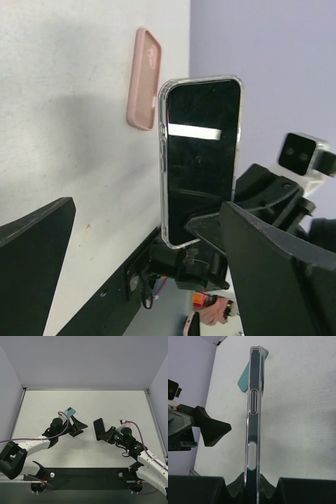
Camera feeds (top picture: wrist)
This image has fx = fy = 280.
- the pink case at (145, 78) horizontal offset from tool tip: left: 0.6 inches
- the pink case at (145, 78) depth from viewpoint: 17.9 inches
